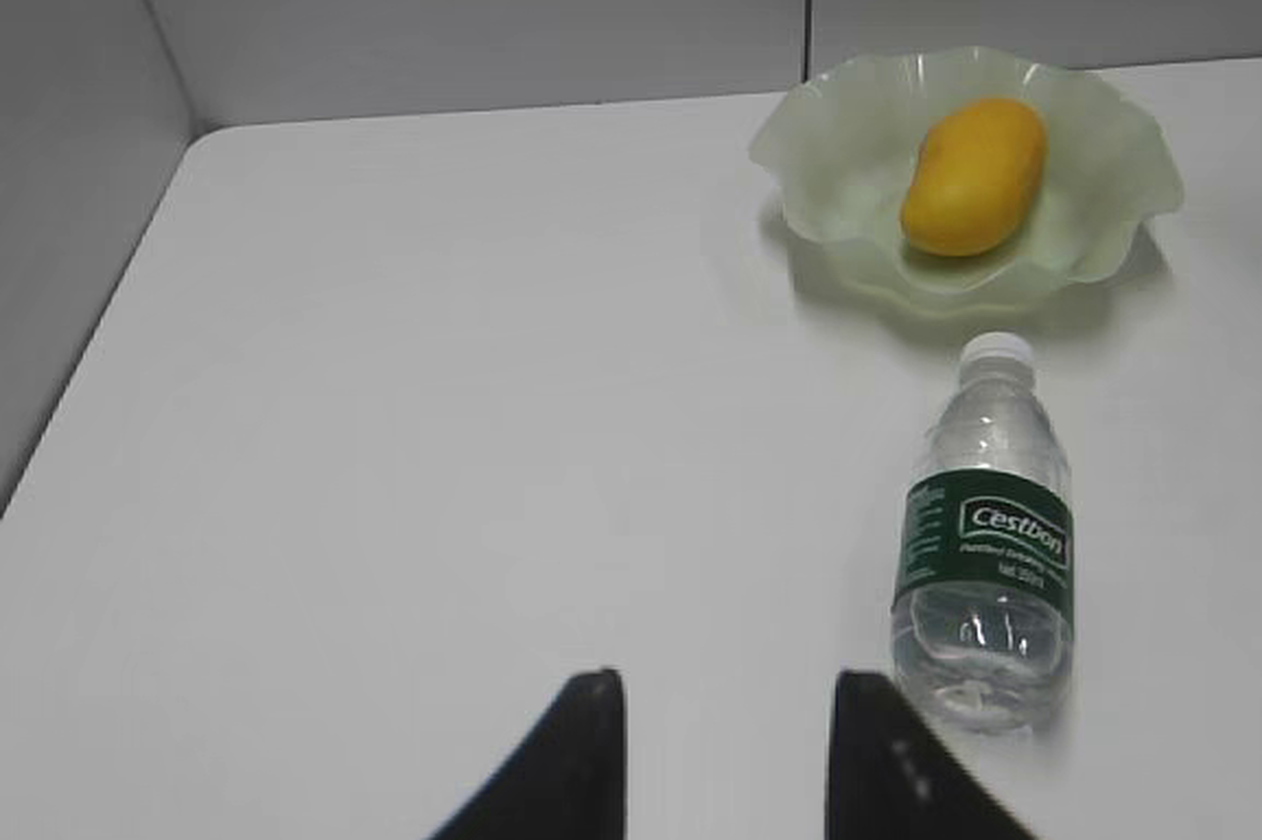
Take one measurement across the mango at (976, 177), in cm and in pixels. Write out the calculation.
True span ≈ 6.3 cm
Edge pixels: (919, 158), (1033, 196)
Span in pixels = √((1033 − 919)² + (196 − 158)²) = 120 px
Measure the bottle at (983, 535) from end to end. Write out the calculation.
True span ≈ 16.0 cm
Edge pixels: (983, 335), (983, 731)
Span in pixels = 731 − 335 = 396 px
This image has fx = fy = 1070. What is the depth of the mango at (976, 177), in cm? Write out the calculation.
Depth = focal length × true span / span in pixels = 1070 × 6.3 / 120 = 56.2 cm
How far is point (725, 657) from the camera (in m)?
0.412
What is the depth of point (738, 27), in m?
0.679
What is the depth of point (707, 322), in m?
0.550
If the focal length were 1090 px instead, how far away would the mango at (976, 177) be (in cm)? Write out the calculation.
Depth = focal length × true span / span in pixels = 1090 × 6.3 / 120 = 57.2 cm
